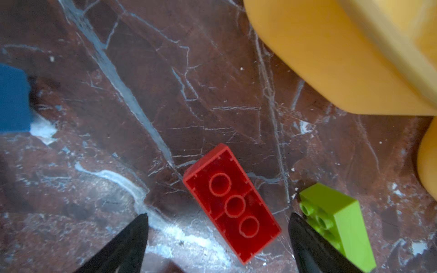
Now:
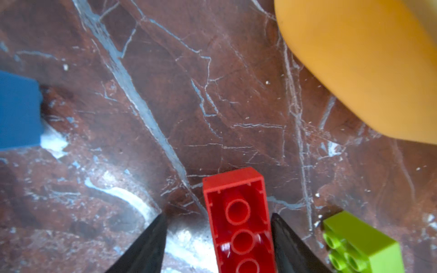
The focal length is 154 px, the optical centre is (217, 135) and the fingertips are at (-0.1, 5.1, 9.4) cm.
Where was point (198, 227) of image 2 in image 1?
[184, 203]
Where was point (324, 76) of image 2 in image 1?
[290, 60]
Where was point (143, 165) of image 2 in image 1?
[130, 148]
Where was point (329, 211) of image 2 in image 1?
[304, 184]
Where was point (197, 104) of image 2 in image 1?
[178, 90]
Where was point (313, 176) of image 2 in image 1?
[288, 152]
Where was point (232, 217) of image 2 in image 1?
[215, 190]
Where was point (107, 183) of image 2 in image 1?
[97, 166]
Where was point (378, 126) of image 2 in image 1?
[340, 103]
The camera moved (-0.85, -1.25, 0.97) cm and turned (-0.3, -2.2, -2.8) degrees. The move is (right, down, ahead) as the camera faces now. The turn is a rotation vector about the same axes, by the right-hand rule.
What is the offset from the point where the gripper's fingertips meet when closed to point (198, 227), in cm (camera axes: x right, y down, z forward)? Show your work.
Match in image 1: (184, 203)
Lens distortion: small
Corrected for the turn = (184, 203) rotated by (0.3, 2.2, 2.8) degrees = (187, 200)
Parallax in y = 200 - 227 = -27 px
Pixels from centre = 200 - 135 = 65 px
Depth = (focal length * move down - pixels from centre * move ahead) / parallax = (154 * (-1.25) - 65 * 0.97) / (-27) = (-192.5 - 63.05) / (-27) = -255.55 / (-27) = 9.5 cm
Right of the camera ≈ -1.2 cm
Down from the camera ≈ 5.3 cm
Offset = (right, down, depth) - fingertips = (-1.2, 5.3, 9.5) - (-0.1, 5.1, 9.4) = (-1.1, 0.2, 0.1) cm
If I closed now, would that point be between the fingertips? yes
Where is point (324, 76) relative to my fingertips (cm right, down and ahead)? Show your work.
Match in image 1: (290, 60)
Lens distortion: small
Corrected for the turn = (290, 60) rotated by (0.3, 2.2, 2.8) degrees = (301, 61)
Parallax in x = 301 - 324 = -23 px
Pixels from centre = 301 - 217 = 84 px
Depth = (focal length * move right - pixels from centre * move ahead) / parallax = (154 * (-0.85) - 84 * 0.97) / (-23) = (-130.9 - 81.48) / (-23) = -212.38 / (-23) = 9.2 cm
Right of the camera ≈ 6.4 cm
Down from the camera ≈ -3.3 cm
Offset = (right, down, depth) - fingertips = (6.4, -3.3, 9.2) - (-0.1, 5.1, 9.4) = (6.5, -8.4, -0.2) cm
If I closed now, would that point be between the fingertips? no
